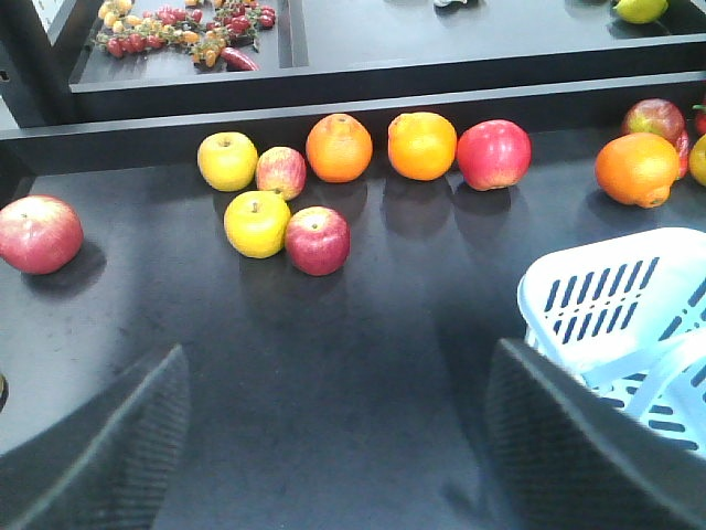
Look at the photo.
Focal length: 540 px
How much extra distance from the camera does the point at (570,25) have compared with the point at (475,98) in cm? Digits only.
25.3
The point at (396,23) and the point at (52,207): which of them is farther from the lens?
point at (396,23)
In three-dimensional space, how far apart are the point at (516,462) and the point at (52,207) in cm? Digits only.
64.0
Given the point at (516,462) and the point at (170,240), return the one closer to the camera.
point at (516,462)
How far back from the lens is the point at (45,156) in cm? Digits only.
76.5
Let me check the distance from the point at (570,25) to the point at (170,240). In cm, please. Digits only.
82.0
